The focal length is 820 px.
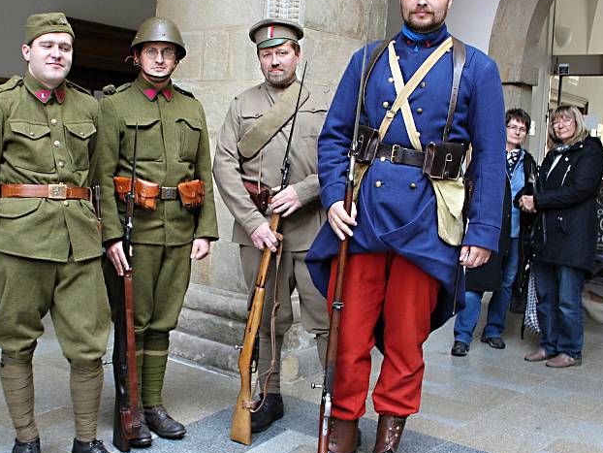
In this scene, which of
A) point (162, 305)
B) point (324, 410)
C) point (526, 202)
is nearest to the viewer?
point (324, 410)

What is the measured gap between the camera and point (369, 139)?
3030 mm

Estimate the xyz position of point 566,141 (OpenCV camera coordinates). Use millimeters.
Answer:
(1652, -532, 5062)

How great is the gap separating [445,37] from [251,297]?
1.36m

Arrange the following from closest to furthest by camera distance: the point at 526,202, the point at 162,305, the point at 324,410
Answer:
1. the point at 324,410
2. the point at 162,305
3. the point at 526,202

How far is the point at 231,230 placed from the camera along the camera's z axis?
14.8 feet

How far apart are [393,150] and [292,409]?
150 cm

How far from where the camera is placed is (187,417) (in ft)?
12.3

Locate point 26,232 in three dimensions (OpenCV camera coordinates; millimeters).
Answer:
(-954, 20, 2884)

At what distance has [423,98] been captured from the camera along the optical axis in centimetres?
297

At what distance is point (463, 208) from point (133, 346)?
4.56ft

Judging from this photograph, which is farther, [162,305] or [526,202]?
[526,202]

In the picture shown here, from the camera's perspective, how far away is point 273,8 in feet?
14.2

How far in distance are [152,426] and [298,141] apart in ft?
4.50

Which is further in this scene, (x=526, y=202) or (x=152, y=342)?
(x=526, y=202)

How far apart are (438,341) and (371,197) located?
276 cm

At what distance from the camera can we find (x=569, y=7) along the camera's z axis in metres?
10.1

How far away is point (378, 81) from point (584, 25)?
8.20 meters

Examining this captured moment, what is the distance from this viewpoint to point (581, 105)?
10390 mm

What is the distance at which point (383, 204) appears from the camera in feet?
9.80

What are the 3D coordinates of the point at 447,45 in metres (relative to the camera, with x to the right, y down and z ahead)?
(0.54, -0.67, 3.01)

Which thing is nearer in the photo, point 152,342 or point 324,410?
point 324,410

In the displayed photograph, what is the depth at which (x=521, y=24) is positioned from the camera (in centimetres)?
759
